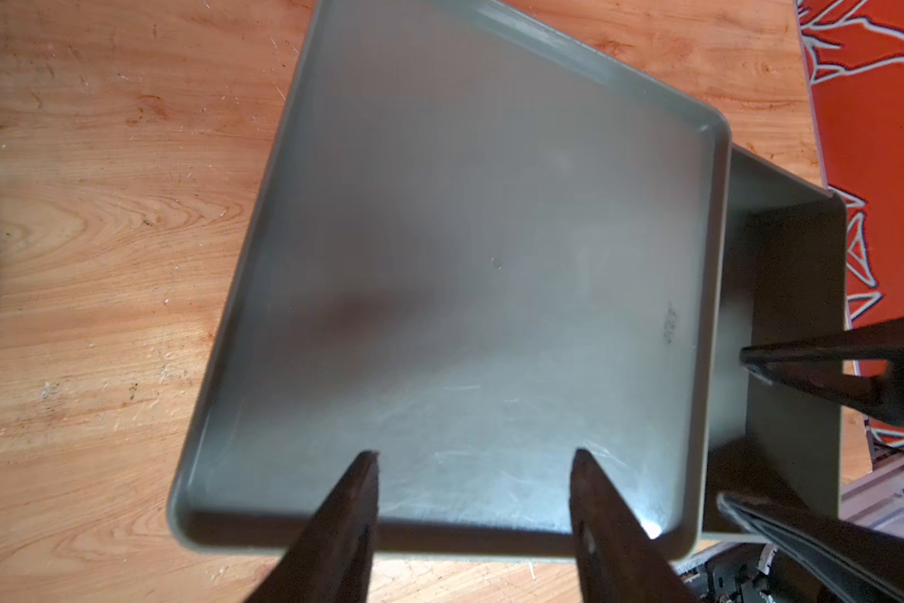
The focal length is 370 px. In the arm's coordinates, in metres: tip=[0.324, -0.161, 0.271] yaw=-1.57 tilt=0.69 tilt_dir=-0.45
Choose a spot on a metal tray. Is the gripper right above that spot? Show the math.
Metal tray: pixel (469, 316)
Where the gripper would land: (428, 421)
Gap right in the image ~ 0.015 m
Gap up in the image ~ 0.037 m
Image right, in the arm's axes = (cos(yaw), sin(yaw)) = (cos(-1.57), sin(-1.57)) = (0.001, -1.000)
Image up, in the arm's axes = (-sin(yaw), cos(yaw)) = (1.000, 0.001)
Move = gap right * image right + gap up * image up = 0.015 * (0.001, -1.000) + 0.037 * (1.000, 0.001) = (0.037, -0.015) m
Goal = tip + move = (0.324, -0.161) + (0.037, -0.015) = (0.361, -0.176) m
Distance to move = sqrt(0.037**2 + (-0.015)**2) = 0.040 m
Lined up (within 0.02 m)? 0.040 >= 0.02, so no
